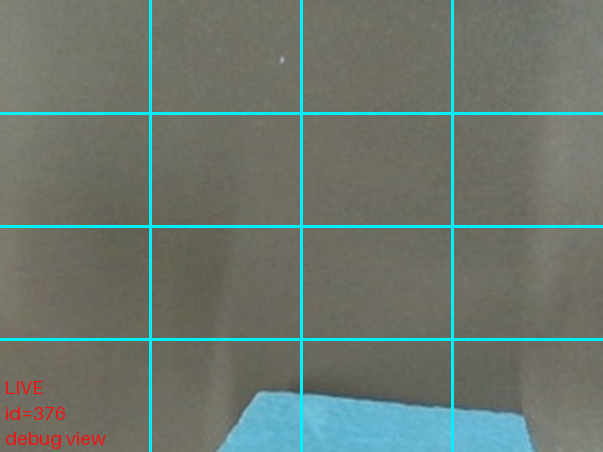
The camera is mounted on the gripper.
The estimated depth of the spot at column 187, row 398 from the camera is 201 mm.
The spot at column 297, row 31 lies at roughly 193 mm from the camera.
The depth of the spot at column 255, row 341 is 197 mm.
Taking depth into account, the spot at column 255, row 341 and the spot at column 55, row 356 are 49 mm apart.
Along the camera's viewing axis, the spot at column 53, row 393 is 209 mm out.
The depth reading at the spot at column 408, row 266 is 188 mm.
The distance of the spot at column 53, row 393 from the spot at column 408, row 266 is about 90 mm.
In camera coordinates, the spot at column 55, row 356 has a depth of 208 mm.
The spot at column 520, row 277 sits 182 mm from the camera.
